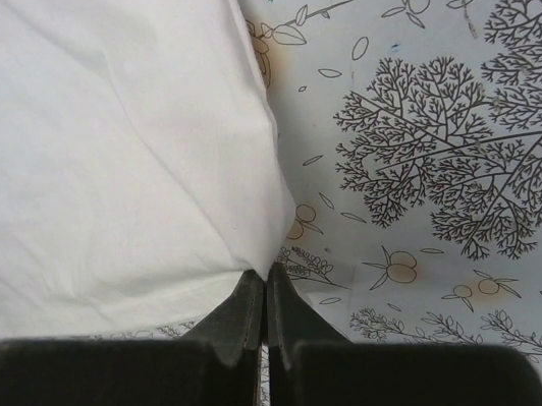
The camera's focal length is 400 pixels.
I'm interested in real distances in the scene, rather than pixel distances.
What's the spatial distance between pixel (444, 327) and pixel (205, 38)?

14.1 cm

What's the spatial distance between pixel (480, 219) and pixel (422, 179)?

2.3 cm

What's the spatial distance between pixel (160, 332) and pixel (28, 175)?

12.0 cm

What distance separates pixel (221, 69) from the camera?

14.0 cm

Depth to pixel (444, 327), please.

15.6 cm

